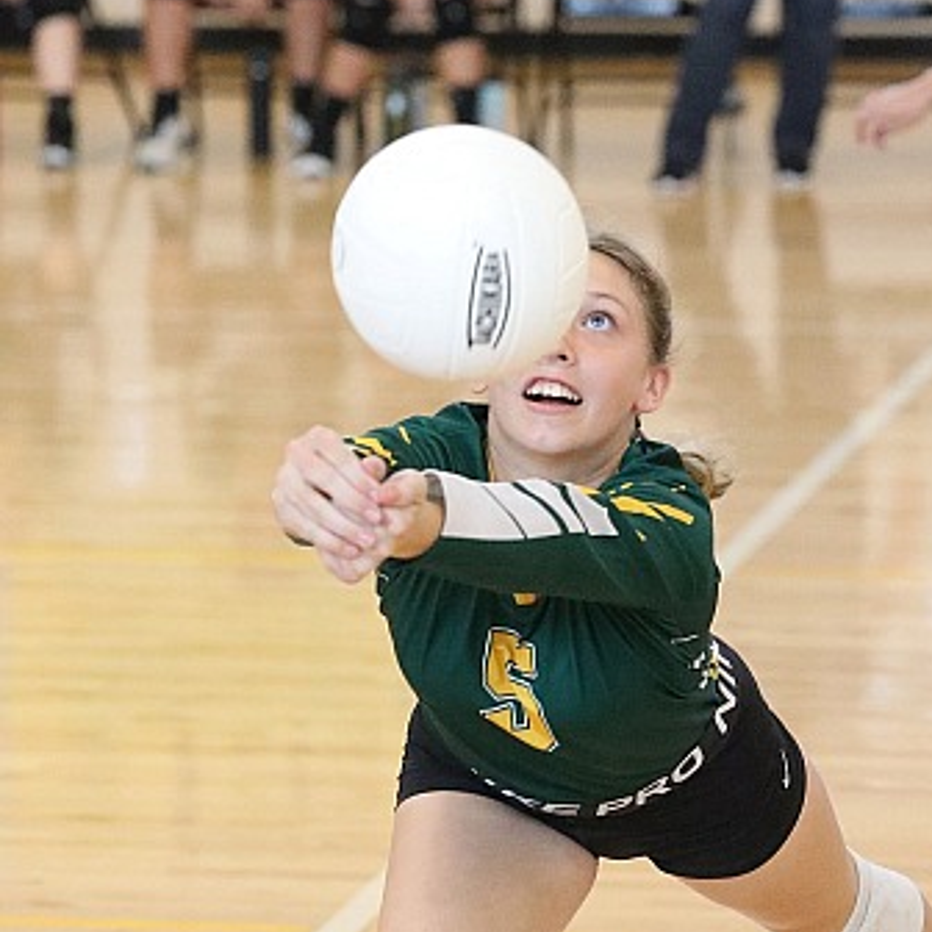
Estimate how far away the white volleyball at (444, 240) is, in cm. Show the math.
Edges: (462, 124), (464, 386)
Actual size ≈ 22.1 cm
Size in pixels = √((464 − 462)² + (386 − 124)²) = 262 px
Focal length ≈ 6400 px
Depth = focal length × actual size ÷ size in pixels = 6400 × 22.1 ÷ 262 = 539.8 cm
